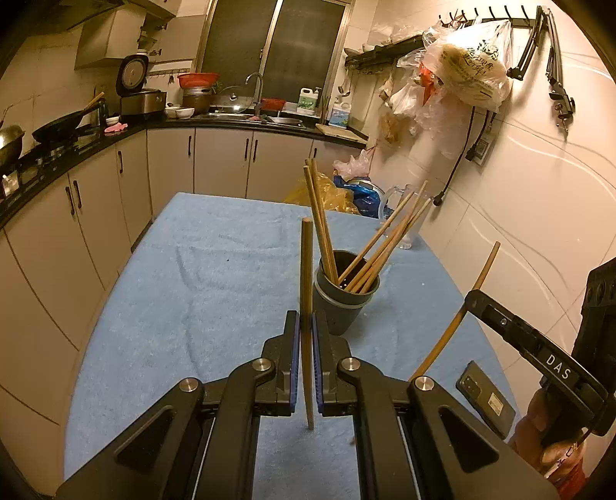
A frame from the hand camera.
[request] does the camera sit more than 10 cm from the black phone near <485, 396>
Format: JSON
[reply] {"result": true}
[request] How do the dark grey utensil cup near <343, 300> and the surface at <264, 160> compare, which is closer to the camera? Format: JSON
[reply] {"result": "dark grey utensil cup near <343, 300>"}
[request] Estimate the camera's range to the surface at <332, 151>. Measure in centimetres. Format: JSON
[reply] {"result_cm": 136.6}
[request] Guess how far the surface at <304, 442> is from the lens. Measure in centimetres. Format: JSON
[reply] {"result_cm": 19.8}
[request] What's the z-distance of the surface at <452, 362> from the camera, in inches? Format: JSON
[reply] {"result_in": 12.5}
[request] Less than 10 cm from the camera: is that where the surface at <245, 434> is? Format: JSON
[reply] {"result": true}
